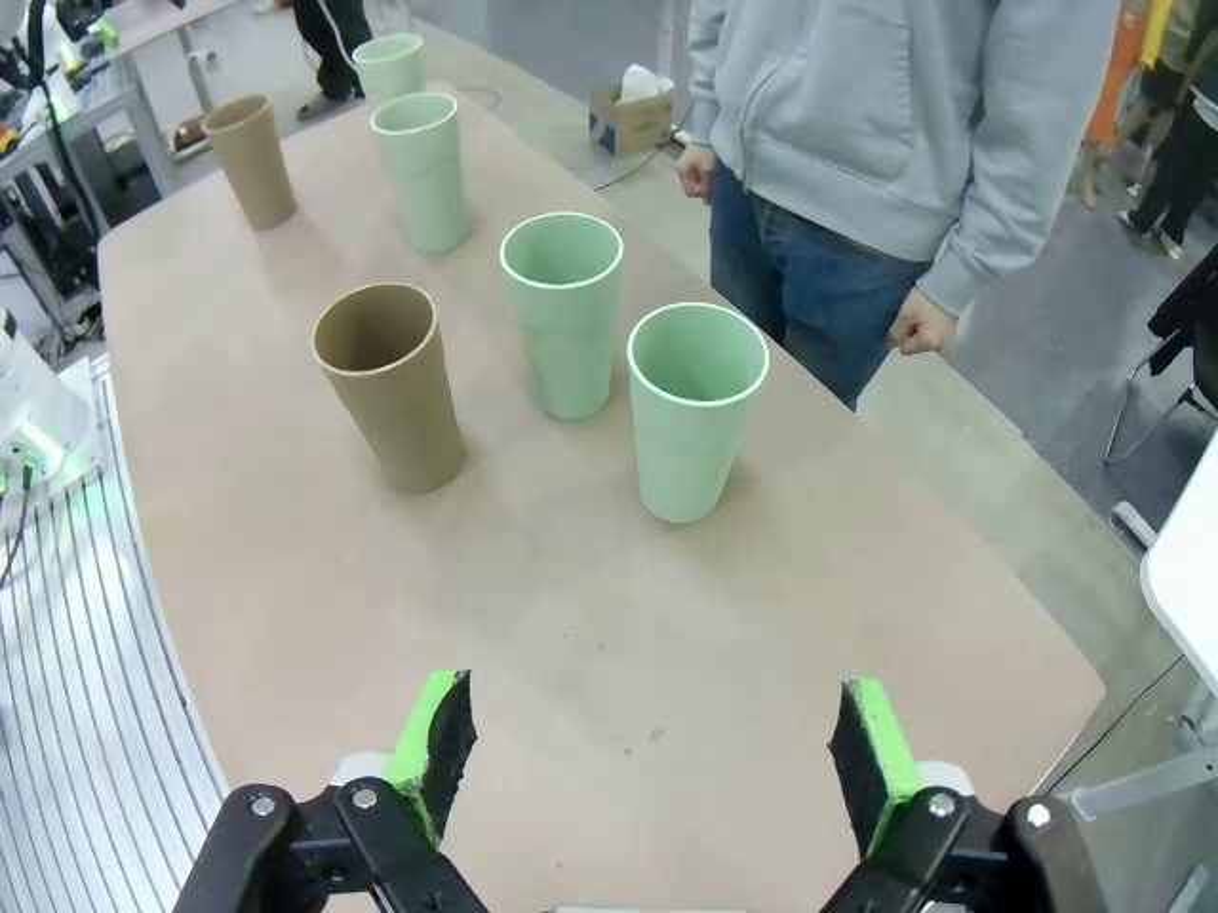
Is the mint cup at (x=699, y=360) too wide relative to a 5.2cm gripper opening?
Yep
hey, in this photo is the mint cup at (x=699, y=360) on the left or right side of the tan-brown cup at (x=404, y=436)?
right
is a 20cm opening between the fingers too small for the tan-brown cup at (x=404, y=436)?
Nope
